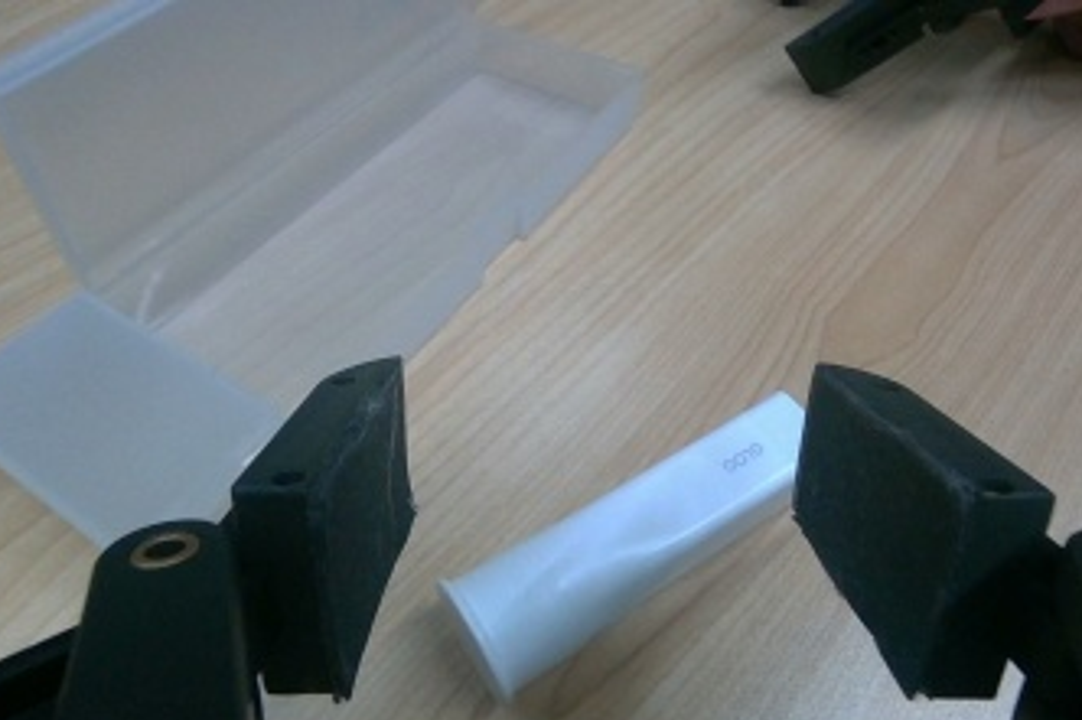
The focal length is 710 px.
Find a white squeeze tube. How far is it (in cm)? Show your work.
Position in the image: (558, 588)
Opposite edges: (614, 493), (665, 583)
Size in pixels = √((665 - 614)² + (583 - 493)²) = 103 px
Actual size ≈ 2.1 cm
Distance from the camera = focal length · actual size / size in pixels = 710 · 2.1 / 103 = 14.5 cm
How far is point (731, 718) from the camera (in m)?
0.14
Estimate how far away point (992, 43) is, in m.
0.28
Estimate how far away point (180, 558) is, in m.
0.07
